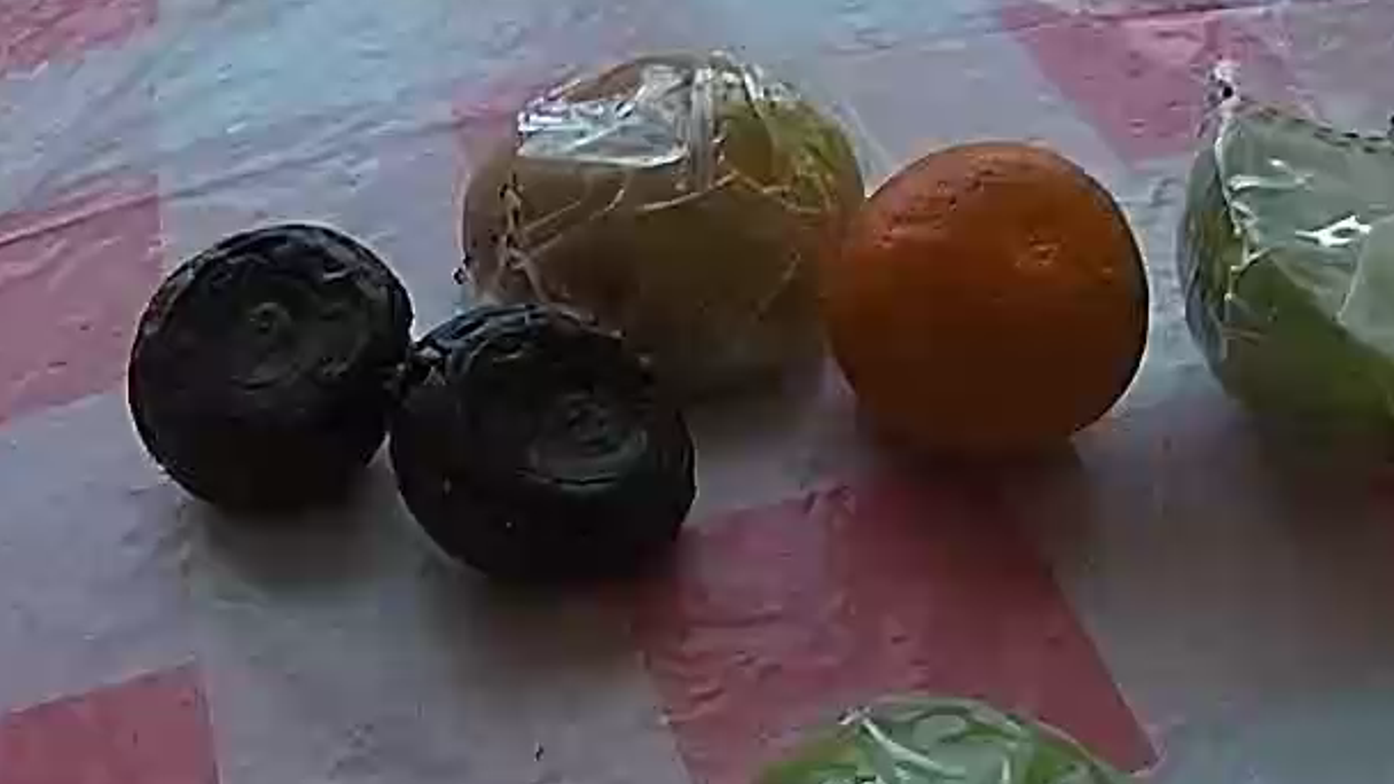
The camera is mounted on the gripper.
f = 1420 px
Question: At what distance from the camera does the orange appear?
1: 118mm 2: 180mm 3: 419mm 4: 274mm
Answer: 2

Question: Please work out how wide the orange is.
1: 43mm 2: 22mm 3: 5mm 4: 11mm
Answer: 1

